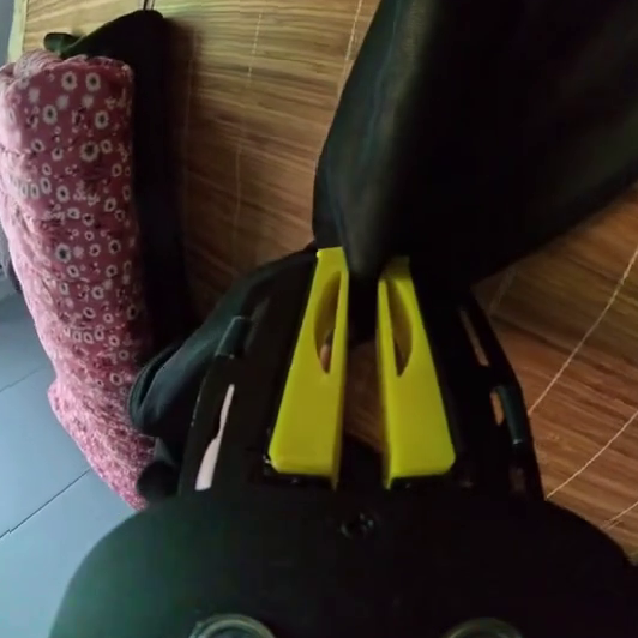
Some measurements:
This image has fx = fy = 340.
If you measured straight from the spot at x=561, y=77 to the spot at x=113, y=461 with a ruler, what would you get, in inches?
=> Approx. 24.2 in.
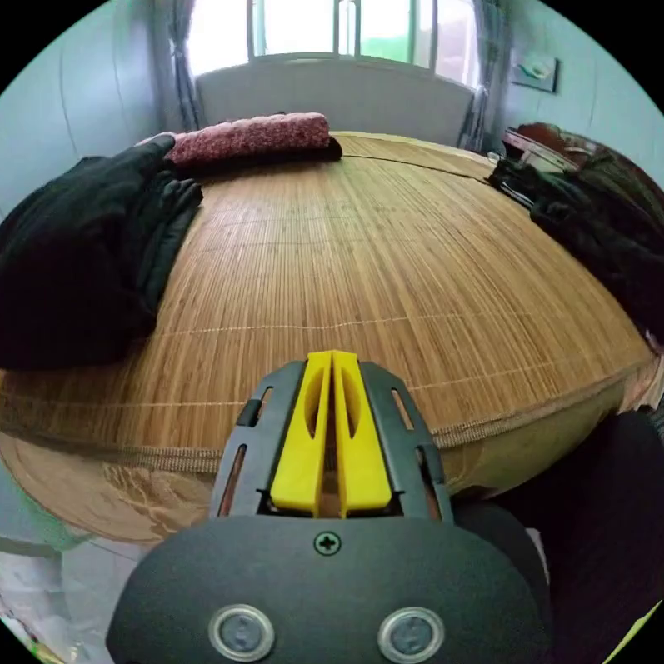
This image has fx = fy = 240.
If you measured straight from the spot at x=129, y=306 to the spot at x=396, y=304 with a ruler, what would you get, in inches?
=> Approx. 9.8 in.
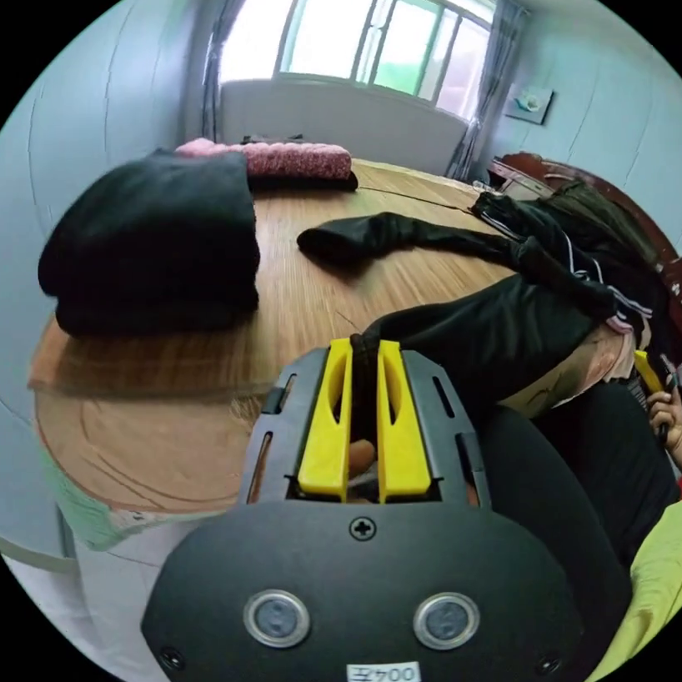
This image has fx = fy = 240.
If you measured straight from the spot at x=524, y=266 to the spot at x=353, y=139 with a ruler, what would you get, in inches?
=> Approx. 91.4 in.
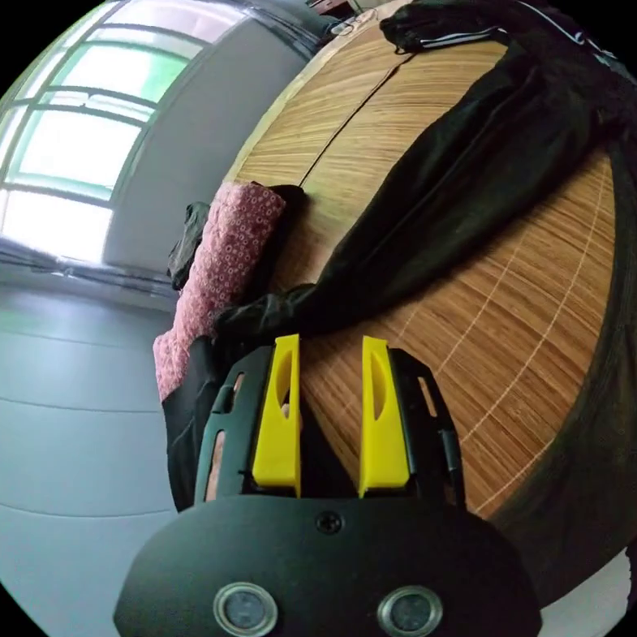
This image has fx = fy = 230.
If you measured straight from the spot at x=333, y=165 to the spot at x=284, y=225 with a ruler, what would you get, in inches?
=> Approx. 6.7 in.
